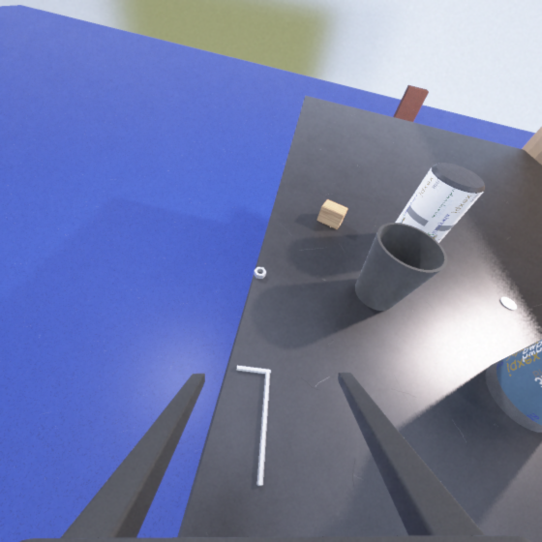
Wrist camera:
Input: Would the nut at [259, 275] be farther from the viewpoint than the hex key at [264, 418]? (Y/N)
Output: Y.
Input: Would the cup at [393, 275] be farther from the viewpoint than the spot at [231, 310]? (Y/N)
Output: N.
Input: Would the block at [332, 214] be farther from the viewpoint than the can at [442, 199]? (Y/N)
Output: Y.
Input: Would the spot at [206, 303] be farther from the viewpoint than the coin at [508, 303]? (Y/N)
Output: Y.
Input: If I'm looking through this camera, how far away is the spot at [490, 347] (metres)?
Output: Estimated at 0.313 m.
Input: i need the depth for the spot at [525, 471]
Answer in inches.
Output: Its depth is about 9.1 in.
